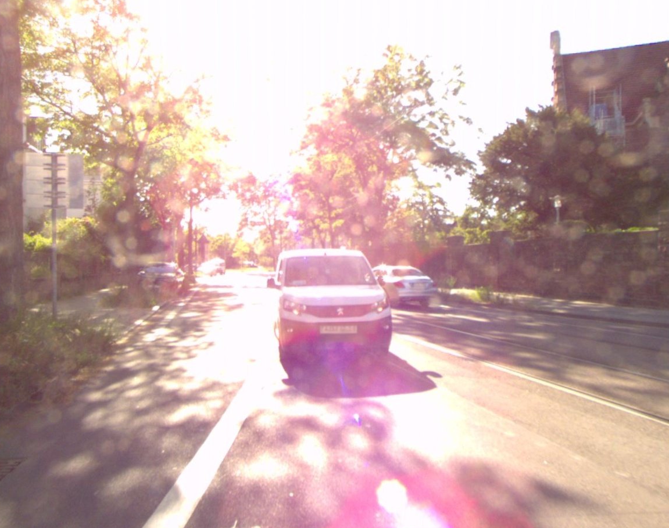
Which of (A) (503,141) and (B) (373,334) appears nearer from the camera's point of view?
(B) (373,334)

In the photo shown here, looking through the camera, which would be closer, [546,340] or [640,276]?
[546,340]

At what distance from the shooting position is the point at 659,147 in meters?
35.4

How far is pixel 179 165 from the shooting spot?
2120 cm

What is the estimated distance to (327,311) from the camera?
778 cm

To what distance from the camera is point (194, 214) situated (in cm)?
5397

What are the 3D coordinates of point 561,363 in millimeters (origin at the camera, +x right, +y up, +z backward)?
(3626, -1626, -8742)

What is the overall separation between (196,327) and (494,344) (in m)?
7.42

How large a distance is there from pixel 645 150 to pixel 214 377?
38.7 metres

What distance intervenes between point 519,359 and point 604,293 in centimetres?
1041

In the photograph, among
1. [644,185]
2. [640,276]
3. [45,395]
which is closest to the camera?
[45,395]

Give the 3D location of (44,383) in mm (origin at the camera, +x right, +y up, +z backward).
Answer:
(-3486, -1427, -6117)

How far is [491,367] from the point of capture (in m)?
8.32

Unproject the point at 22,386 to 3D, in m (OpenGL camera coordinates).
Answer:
(-3.81, -1.49, -6.22)

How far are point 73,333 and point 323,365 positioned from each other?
4210 mm

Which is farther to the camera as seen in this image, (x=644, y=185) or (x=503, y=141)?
(x=503, y=141)

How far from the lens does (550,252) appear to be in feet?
67.2

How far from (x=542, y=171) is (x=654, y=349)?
19.5m

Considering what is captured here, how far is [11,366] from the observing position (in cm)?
637

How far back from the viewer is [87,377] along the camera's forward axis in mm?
7301

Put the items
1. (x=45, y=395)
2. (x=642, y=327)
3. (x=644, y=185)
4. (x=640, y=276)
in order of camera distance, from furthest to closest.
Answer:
(x=644, y=185)
(x=640, y=276)
(x=642, y=327)
(x=45, y=395)

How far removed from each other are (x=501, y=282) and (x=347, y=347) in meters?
17.5

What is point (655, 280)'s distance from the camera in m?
15.6
